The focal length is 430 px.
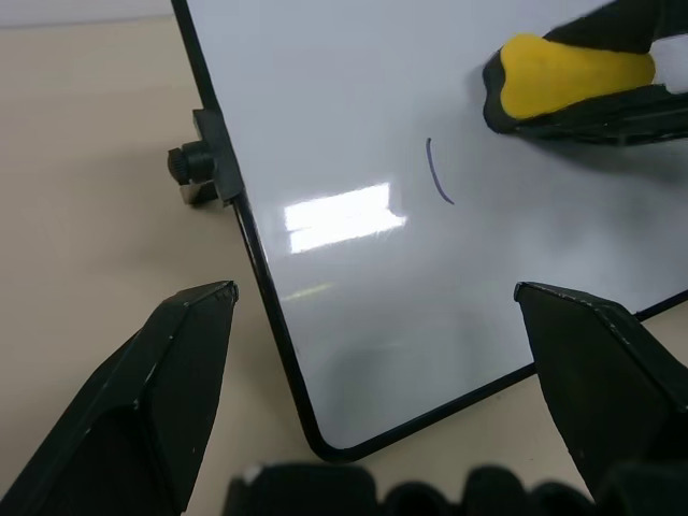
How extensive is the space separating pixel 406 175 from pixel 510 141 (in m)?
0.055

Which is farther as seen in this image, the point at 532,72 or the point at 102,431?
the point at 532,72

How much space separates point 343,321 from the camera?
15.1 centimetres

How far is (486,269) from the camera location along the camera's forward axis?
0.171 meters

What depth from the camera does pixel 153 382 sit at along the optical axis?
62mm

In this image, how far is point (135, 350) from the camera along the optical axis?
0.067m

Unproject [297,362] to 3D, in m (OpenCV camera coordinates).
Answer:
(-0.016, 0.035, 0.145)

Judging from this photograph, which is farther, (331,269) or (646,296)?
(646,296)

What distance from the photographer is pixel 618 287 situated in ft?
0.629

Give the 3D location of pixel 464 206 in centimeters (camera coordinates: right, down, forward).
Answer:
(4.9, -2.2, 17.2)

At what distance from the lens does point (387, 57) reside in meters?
0.171

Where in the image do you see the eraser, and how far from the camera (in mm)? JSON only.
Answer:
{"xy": [569, 76], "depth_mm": 169}

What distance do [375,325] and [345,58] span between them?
0.104 meters

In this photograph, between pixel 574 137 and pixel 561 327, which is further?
pixel 574 137

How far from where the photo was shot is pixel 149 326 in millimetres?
72

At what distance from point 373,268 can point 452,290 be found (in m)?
0.033

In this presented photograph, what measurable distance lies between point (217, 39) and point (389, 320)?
12.0 centimetres

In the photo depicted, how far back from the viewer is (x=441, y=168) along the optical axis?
0.172 m
